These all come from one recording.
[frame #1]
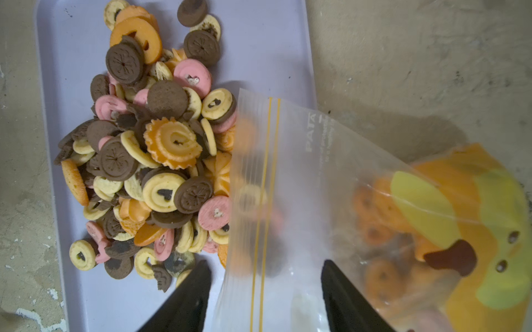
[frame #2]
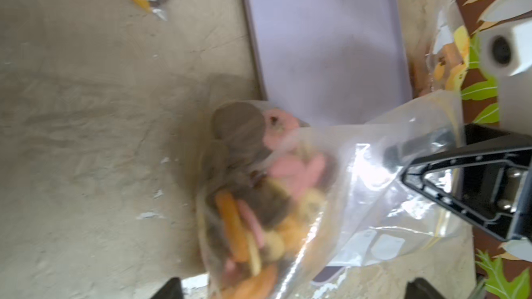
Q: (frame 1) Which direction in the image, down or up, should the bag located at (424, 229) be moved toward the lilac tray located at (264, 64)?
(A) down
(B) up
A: (B) up
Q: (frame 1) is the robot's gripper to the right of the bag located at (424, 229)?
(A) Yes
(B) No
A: (B) No
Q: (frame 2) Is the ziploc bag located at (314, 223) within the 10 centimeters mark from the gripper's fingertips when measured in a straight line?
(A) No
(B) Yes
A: (B) Yes
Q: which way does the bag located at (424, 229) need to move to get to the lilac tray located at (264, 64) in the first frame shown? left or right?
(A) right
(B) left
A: (B) left
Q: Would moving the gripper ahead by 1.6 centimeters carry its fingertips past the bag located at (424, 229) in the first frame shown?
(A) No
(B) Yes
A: (A) No
